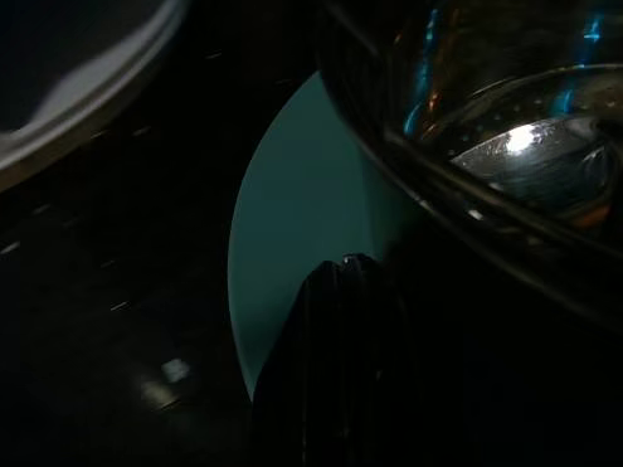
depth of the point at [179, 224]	0.18 m
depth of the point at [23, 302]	0.17 m
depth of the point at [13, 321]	0.16 m
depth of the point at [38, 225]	0.19 m
